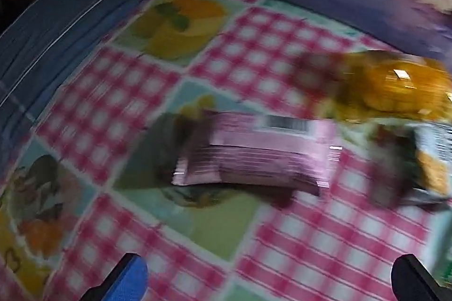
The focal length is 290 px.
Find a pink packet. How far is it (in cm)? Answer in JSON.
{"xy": [230, 146], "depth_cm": 18.3}
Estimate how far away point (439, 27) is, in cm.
22.4
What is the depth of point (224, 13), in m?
0.28
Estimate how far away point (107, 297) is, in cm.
7.5
